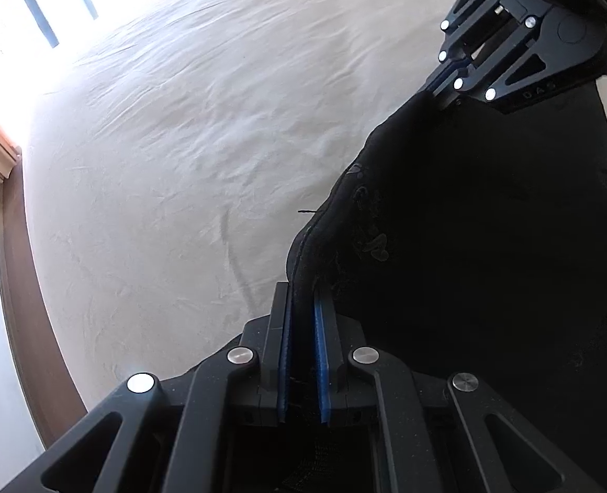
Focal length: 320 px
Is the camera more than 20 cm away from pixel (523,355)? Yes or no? No
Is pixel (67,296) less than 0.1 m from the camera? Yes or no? No
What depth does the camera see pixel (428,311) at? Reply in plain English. From the lens, pixel (428,311) is about 15.2 cm away.
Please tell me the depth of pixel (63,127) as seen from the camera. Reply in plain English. The range from the camera to pixel (63,127) is 34.6 cm.
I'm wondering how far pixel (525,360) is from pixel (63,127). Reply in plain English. The Euclidean distance from pixel (63,127) to pixel (525,360) measures 55.9 cm.
